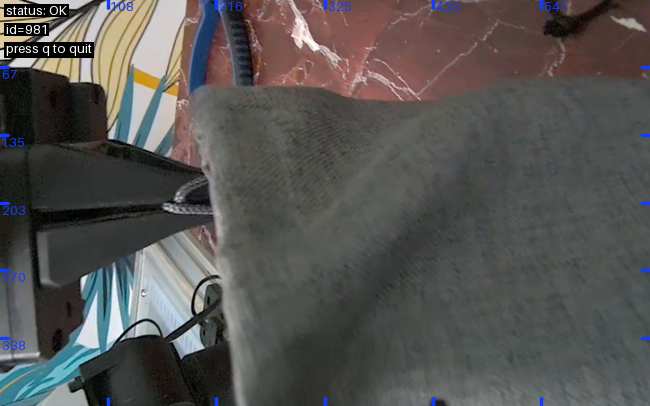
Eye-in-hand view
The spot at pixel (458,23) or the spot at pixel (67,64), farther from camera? the spot at pixel (67,64)
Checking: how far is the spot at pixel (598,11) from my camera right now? 21.8 centimetres
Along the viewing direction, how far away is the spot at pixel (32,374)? 69.8 centimetres
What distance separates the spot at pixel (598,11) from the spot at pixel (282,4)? 26.6 centimetres
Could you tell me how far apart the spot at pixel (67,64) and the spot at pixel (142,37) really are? 9.3 centimetres
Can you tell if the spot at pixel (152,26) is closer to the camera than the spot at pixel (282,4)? no
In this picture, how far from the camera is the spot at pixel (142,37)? 59.9 centimetres
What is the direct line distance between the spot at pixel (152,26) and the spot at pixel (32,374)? 47.5 centimetres
